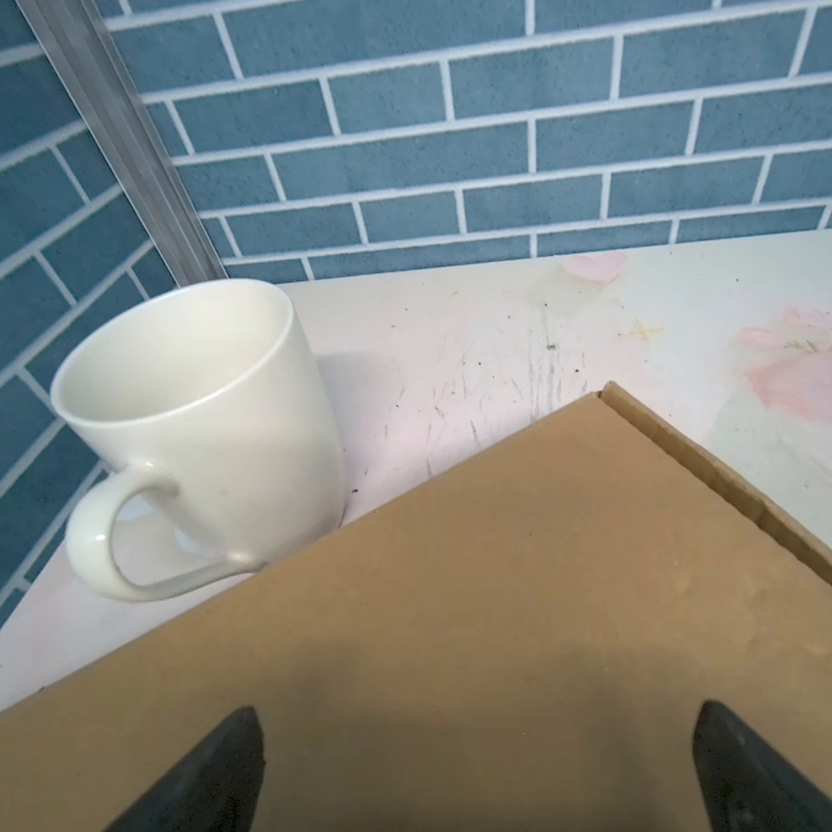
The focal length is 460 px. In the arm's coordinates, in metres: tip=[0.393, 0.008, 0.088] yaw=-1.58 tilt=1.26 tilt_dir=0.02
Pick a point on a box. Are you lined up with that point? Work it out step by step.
Box: at (480, 660)
Going straight down, the gripper lands at: (479, 764)
Gap right in the image ≈ 0.000 m
Gap up in the image ≈ 0.024 m
Image right, in the arm's axes = (cos(yaw), sin(yaw)) = (cos(-1.58), sin(-1.58)) = (-0.009, -1.000)
Image up, in the arm's axes = (-sin(yaw), cos(yaw)) = (1.000, -0.009)
Move = gap right × image right + gap up × image up = 0.000 × (-0.009, -1.000) + 0.024 × (1.000, -0.009) = (0.024, 0.000) m
Goal = tip + move = (0.393, 0.008) + (0.024, 0.000) = (0.417, 0.008) m
Length of the move = √(0.024² + 0.000²) = 0.024 m
Lined up (within 0.02 m)? 0.024 ≥ 0.02, so no
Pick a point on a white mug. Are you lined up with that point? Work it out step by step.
White mug: at (230, 391)
Going straight down, the gripper lands at: (479, 764)
Gap right in the image ≈ -0.072 m
Gap up in the image ≈ 0.084 m
Image right, in the arm's axes = (cos(yaw), sin(yaw)) = (cos(-1.58), sin(-1.58)) = (-0.009, -1.000)
Image up, in the arm's axes = (-sin(yaw), cos(yaw)) = (1.000, -0.009)
Move = gap right × image right + gap up × image up = -0.072 × (-0.009, -1.000) + 0.084 × (1.000, -0.009) = (0.085, 0.071) m
Goal = tip + move = (0.393, 0.008) + (0.085, 0.071) = (0.478, 0.079) m
Length of the move = √(0.085² + 0.071²) = 0.111 m
Lined up (within 0.02 m)? 0.111 ≥ 0.02, so no
